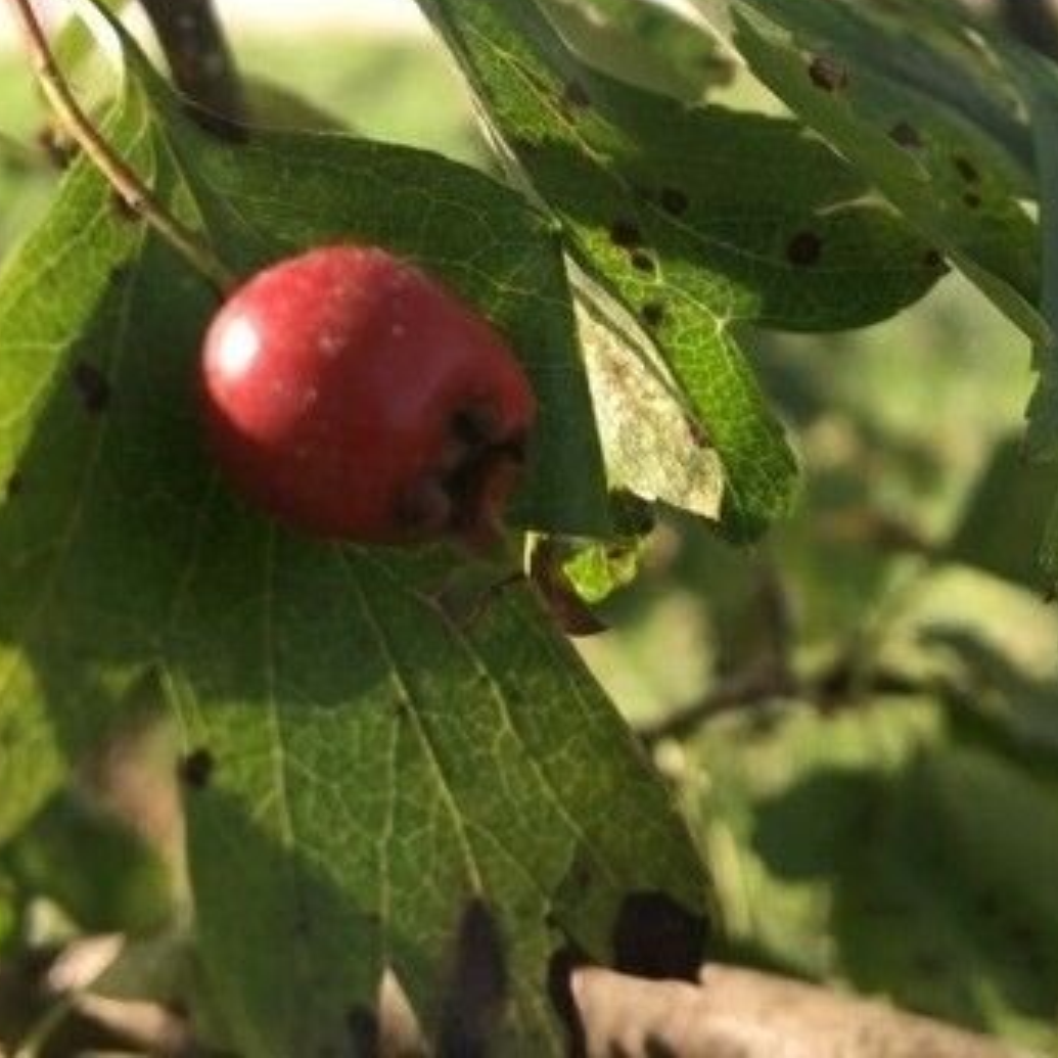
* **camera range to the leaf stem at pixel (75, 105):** 5 inches
